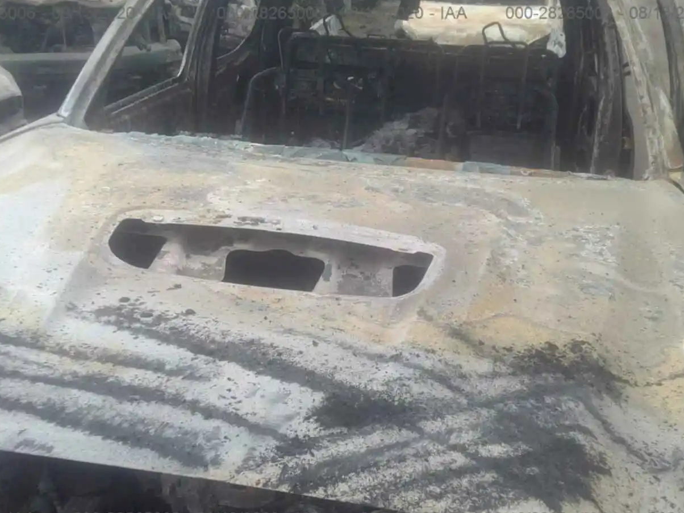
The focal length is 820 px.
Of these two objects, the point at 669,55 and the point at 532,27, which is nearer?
the point at 669,55

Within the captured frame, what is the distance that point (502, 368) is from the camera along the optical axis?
1.45 m

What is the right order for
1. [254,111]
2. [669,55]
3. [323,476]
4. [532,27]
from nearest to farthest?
[323,476]
[669,55]
[254,111]
[532,27]

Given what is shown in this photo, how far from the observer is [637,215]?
6.81 feet

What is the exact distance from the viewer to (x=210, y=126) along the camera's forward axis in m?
3.37

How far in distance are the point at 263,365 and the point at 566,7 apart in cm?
231

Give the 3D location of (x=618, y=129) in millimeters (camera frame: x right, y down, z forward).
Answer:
(952, -434, 2855)

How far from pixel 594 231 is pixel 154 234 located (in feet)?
3.41

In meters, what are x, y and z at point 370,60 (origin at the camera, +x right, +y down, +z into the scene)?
(0.12, -0.81, 3.47)

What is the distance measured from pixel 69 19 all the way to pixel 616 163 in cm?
528

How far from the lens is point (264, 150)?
2407 mm

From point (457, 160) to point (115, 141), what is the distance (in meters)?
1.49

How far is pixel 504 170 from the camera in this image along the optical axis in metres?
2.37

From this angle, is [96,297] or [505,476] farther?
[96,297]

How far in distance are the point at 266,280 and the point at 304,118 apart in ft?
5.67

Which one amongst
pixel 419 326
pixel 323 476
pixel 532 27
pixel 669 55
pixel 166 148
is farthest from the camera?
pixel 532 27

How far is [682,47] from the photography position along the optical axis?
2.83 metres

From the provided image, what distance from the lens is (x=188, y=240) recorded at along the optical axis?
190 cm

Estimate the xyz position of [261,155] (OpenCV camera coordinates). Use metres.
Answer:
(-0.23, -0.29, 2.37)

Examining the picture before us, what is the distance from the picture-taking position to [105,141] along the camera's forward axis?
242 cm

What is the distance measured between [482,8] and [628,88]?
2994mm

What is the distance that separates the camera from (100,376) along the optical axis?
1384 millimetres

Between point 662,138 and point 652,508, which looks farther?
point 662,138
